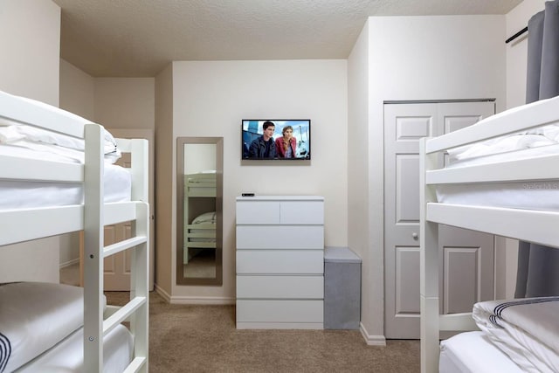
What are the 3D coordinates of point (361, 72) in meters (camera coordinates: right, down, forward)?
(0.73, -1.02, 2.36)

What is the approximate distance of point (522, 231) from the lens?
2.36ft

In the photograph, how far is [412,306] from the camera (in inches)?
84.4

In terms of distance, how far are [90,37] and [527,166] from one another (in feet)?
10.6

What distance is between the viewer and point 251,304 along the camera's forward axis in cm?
234

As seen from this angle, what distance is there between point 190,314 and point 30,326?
1.88m

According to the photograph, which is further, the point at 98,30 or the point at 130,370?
the point at 98,30

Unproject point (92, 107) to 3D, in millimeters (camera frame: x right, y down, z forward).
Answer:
(-2304, -977, 3258)

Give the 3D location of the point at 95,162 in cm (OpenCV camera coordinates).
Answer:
(-62, -8, 89)

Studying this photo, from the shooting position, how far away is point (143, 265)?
50.3 inches

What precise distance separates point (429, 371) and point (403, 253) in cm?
107

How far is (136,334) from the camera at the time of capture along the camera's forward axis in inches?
49.3

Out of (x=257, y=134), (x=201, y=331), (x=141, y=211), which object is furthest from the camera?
(x=257, y=134)

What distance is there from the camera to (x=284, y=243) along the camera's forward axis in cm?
235

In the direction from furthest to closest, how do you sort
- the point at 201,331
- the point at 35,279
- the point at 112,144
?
1. the point at 201,331
2. the point at 35,279
3. the point at 112,144

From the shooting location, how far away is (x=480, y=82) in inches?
83.4

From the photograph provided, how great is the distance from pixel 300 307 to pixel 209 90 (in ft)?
7.80

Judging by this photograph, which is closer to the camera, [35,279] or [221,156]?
[35,279]

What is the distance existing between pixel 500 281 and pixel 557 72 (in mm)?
1540

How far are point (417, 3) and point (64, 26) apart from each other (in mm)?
2903

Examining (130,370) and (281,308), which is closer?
(130,370)

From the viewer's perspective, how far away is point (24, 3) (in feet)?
5.95

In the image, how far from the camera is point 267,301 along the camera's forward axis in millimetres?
2336
